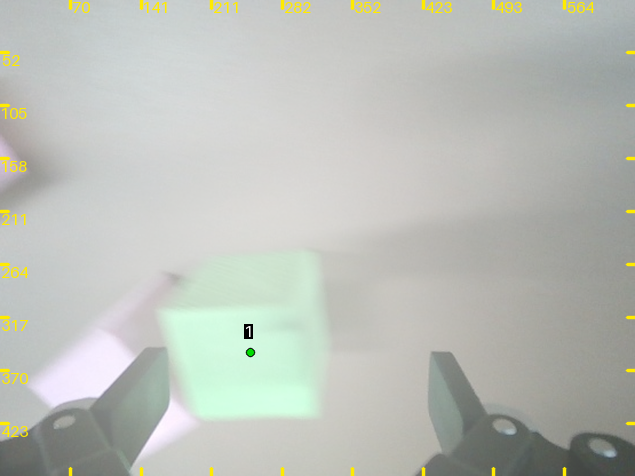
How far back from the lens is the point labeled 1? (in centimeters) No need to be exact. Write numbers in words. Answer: Nineteen centimetres
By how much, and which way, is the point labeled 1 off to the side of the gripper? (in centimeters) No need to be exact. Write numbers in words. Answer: Left by two centimetres
